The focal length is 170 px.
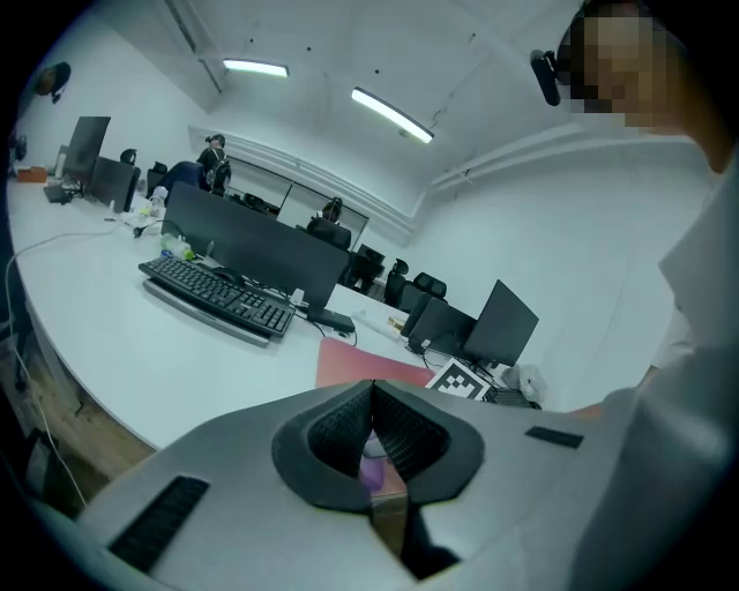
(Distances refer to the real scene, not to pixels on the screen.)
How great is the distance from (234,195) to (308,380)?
4309 millimetres

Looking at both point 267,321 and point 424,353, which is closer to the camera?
point 267,321

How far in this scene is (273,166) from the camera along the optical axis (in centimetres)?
268.5

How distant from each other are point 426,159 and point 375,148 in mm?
956

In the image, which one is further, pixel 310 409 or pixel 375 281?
pixel 375 281

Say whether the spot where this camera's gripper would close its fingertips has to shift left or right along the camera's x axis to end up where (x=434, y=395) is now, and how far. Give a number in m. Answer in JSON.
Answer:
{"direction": "right", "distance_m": 0.026}

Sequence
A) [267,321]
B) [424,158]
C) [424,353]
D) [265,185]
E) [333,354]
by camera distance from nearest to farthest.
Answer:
1. [267,321]
2. [333,354]
3. [424,353]
4. [424,158]
5. [265,185]

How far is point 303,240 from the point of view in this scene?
1.884ft

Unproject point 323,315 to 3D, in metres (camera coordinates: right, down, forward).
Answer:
(-0.165, 0.075, 0.607)

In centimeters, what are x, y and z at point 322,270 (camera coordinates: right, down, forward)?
(-17.4, -8.8, 62.1)

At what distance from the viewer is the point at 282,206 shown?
3.11m

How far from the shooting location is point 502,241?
159.9 cm

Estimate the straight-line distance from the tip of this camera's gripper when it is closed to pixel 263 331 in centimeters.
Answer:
34.3

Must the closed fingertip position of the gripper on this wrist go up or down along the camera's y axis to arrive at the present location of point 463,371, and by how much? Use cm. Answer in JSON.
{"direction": "down", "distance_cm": 4.9}

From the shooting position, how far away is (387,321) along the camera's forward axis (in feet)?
3.21

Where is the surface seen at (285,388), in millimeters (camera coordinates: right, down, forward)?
(-157, 174, 283)

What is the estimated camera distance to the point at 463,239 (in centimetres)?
220.1

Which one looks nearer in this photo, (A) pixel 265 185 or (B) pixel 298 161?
(B) pixel 298 161

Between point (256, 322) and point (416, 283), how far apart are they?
1.60 meters

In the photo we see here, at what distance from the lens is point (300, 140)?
94.64 inches

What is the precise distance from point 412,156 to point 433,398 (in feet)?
12.48

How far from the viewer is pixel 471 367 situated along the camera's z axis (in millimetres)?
867

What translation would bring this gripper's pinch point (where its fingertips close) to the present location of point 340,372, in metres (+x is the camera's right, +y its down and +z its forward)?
(-0.081, 0.135, 0.289)

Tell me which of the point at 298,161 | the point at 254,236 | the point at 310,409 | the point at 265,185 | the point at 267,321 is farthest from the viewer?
the point at 265,185

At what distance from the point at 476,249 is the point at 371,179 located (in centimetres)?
221.6

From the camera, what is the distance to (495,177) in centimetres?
191.9

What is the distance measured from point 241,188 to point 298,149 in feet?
4.87
